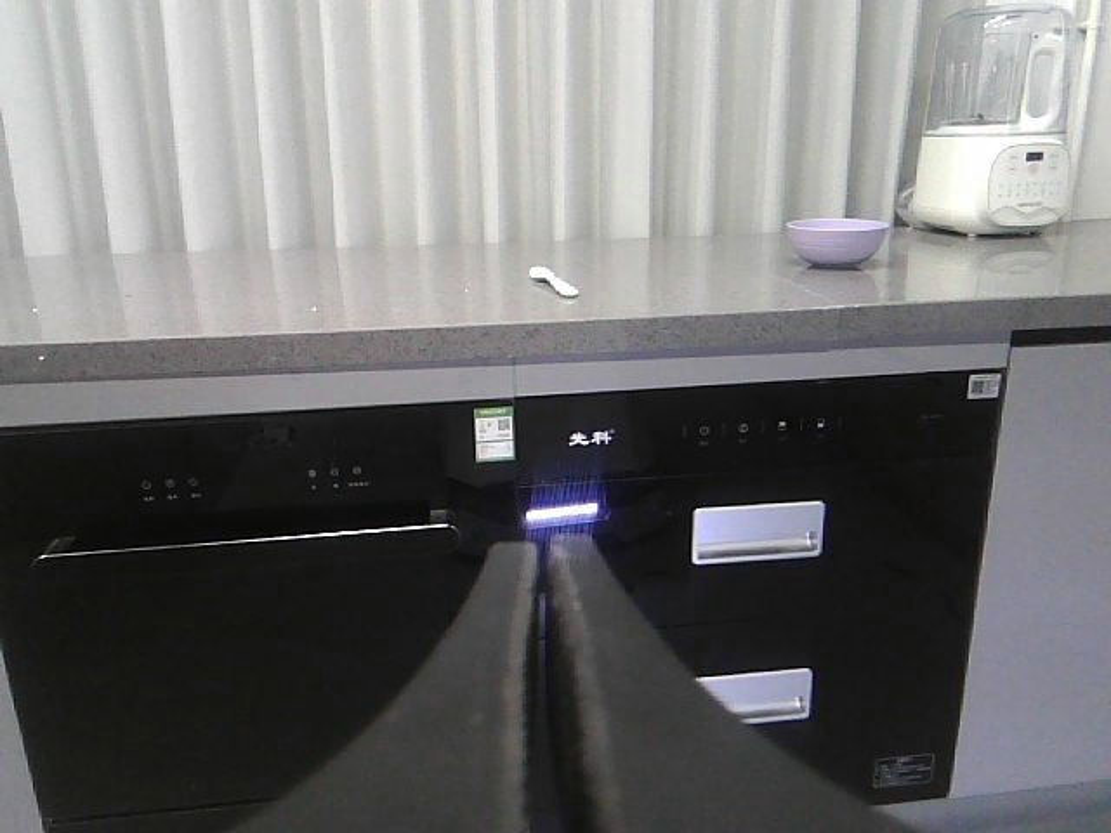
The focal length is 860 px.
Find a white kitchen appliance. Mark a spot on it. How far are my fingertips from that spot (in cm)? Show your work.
Where the fingertips would meet: at (539, 595), depth ≈ 12.0 cm
White kitchen appliance: at (993, 155), depth ≈ 137.5 cm
Forward = object depth − fingertip depth = 137.5 − 12.0 = 125.5 cm
Right of the fingertips ≈ 72.2 cm
Down from the fingertips ≈ -38.7 cm
Total distance = √(forward² + right² + down²) = √(125.5² + 72.2² + (-38.7)²) = 149.9 cm
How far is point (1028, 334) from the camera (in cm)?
101.6
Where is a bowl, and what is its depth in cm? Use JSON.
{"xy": [851, 242], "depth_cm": 114.8}
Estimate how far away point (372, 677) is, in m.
1.034
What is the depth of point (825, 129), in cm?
156.6
